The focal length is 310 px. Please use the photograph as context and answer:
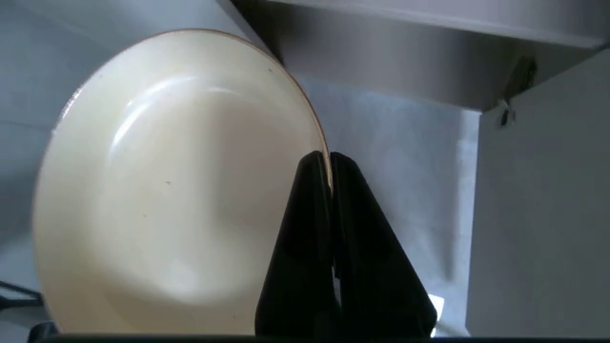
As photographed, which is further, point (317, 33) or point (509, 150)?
point (317, 33)

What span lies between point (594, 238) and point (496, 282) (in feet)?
0.698

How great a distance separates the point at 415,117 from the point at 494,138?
8.89 inches

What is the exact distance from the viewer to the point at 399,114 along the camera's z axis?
71.8cm

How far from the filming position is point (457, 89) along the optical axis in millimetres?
581

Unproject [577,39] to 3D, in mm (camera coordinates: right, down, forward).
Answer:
(258, -123, 291)

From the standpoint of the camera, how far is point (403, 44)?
59.8 centimetres

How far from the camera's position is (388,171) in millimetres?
723

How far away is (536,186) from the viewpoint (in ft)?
1.214

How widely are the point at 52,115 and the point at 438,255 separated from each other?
88.3 centimetres

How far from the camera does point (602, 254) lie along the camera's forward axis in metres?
0.263

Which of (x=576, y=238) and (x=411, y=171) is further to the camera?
(x=411, y=171)

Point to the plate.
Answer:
[181,181]

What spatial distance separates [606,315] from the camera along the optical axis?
0.843 feet

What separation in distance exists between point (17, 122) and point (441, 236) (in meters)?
0.894

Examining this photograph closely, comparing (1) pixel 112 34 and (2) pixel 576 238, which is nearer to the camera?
(2) pixel 576 238

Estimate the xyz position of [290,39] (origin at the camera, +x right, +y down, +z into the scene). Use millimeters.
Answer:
(-26, -270, 641)

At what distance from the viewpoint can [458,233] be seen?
0.683m
